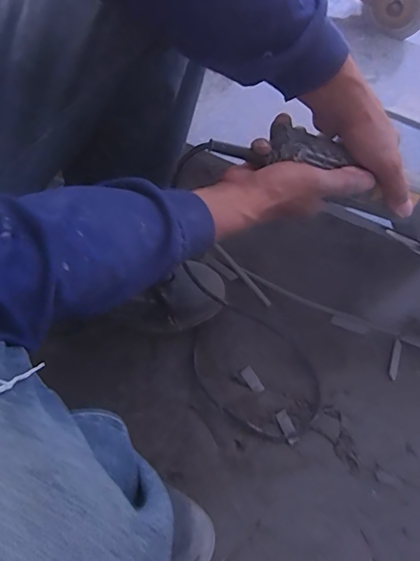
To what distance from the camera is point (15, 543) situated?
11.9 centimetres

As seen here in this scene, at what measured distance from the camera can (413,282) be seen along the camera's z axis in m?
0.714

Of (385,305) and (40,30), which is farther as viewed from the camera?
(385,305)

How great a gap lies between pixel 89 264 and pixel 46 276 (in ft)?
0.107

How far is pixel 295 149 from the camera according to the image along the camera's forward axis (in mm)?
438

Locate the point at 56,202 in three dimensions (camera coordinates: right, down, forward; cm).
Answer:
(-10.9, -5.5, 31.8)

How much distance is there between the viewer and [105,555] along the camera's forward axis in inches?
5.08

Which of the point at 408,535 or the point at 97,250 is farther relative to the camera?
the point at 408,535

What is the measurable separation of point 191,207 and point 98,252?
10.2 centimetres

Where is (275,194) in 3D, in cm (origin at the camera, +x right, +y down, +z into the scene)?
(6.1, -8.0, 41.9)

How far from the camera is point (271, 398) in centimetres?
65.5

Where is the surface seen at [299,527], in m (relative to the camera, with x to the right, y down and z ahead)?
(0.116, 0.322, 0.586)

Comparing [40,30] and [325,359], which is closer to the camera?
[40,30]

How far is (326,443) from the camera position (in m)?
0.640

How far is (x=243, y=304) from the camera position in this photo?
713 millimetres

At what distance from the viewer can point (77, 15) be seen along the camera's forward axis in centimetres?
38.1

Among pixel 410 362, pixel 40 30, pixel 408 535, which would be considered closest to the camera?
pixel 40 30

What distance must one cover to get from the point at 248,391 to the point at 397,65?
1.950 feet

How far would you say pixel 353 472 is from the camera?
0.634m

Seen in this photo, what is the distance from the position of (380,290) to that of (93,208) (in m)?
0.529

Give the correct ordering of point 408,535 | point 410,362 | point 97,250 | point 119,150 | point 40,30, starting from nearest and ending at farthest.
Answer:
point 97,250 → point 40,30 → point 119,150 → point 408,535 → point 410,362

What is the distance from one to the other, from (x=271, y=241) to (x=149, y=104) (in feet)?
1.292

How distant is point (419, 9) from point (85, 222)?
746 mm
